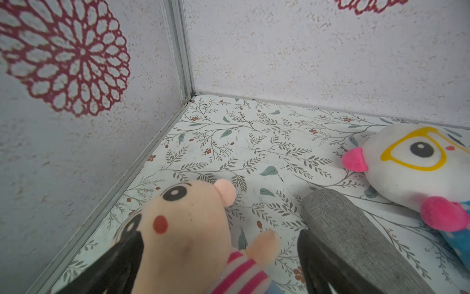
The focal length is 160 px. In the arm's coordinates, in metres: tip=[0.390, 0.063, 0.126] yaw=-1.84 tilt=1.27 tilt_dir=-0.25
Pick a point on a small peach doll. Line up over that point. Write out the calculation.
Small peach doll: pixel (187, 228)
Spot straight below the gripper: (229, 261)
Offset right in the picture ≈ -0.030 m
Offset up in the picture ≈ 0.016 m
Picture right, in the arm's axes = (cos(yaw), sin(yaw)) = (cos(-1.84), sin(-1.84)) = (-0.266, -0.964)
Picture up, in the arm's axes = (-sin(yaw), cos(yaw)) = (0.964, -0.266)
Move = offset right * picture right + offset up * picture up = -0.030 * (-0.266, -0.964) + 0.016 * (0.964, -0.266) = (0.023, 0.025) m
Target = tip + move = (0.390, 0.063) + (0.023, 0.025) = (0.413, 0.088) m
Distance to move = sqrt(0.023^2 + 0.025^2) = 0.034 m
Lined up already (within 0.02 m)? 0.034 >= 0.02, so no
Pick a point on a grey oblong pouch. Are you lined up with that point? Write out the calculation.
Grey oblong pouch: pixel (356, 241)
Spot straight below the gripper: (229, 261)
Offset right in the picture ≈ 0.126 m
Offset up in the picture ≈ 0.020 m
Picture right, in the arm's axes = (cos(yaw), sin(yaw)) = (cos(-1.84), sin(-1.84)) = (-0.266, -0.964)
Picture up, in the arm's axes = (-sin(yaw), cos(yaw)) = (0.964, -0.266)
Move = offset right * picture right + offset up * picture up = 0.126 * (-0.266, -0.964) + 0.020 * (0.964, -0.266) = (-0.014, -0.127) m
Target = tip + move = (0.390, 0.063) + (-0.014, -0.127) = (0.376, -0.064) m
Distance to move = sqrt((-0.014)^2 + (-0.127)^2) = 0.128 m
Lined up (within 0.02 m)? 0.128 >= 0.02, so no
